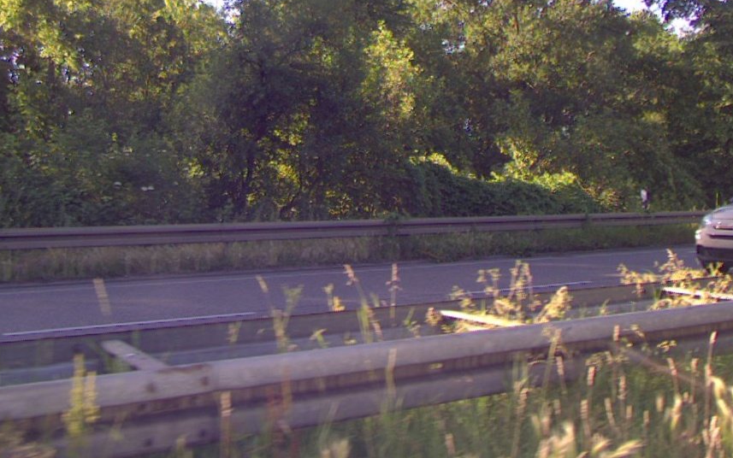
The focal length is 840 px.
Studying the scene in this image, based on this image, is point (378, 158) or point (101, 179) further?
point (378, 158)

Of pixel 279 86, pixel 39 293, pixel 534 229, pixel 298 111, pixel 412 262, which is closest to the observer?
pixel 39 293

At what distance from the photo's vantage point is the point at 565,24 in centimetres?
3724

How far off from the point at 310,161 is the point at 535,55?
20654mm

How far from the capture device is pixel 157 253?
13.7 m

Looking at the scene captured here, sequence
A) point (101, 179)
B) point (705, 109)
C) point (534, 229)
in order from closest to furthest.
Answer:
point (101, 179) < point (534, 229) < point (705, 109)

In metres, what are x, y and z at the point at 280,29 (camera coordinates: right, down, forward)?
(-1.87, -4.20, 18.16)

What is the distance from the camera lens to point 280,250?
49.3 feet

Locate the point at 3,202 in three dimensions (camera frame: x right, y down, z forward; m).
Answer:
(-6.89, -0.47, 15.28)

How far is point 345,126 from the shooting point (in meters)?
20.0

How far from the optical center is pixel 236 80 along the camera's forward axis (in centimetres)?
1806

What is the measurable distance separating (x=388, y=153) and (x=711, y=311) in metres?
16.6

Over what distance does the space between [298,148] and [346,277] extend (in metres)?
6.39

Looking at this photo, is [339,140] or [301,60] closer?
[301,60]

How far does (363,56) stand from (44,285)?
34.9 ft

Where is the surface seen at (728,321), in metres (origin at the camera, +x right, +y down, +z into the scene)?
(2.12, 0.51, 5.47)

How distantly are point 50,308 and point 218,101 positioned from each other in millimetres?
8629

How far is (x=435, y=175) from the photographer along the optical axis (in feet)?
79.5

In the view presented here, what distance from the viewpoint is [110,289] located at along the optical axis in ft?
36.5

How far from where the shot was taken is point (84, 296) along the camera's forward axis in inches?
406

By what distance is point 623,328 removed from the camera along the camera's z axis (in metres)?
4.72

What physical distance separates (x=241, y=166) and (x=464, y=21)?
34336 millimetres
